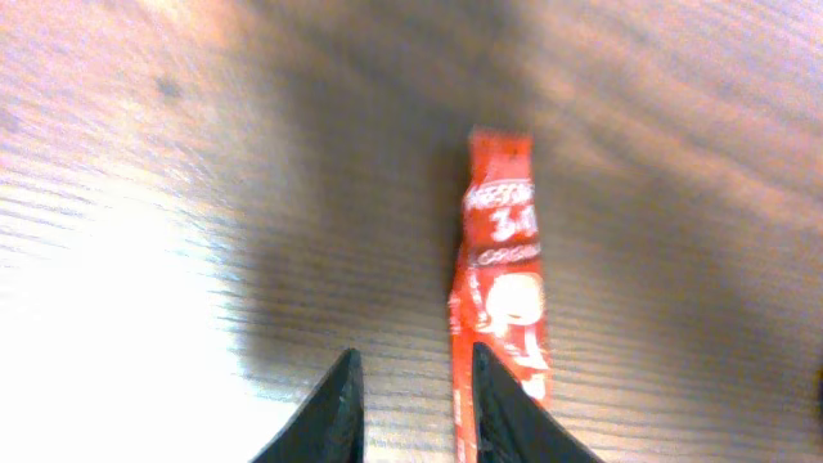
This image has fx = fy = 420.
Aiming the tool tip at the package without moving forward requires 27 millimetres right and 1 millimetre up.
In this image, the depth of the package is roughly 124 millimetres.
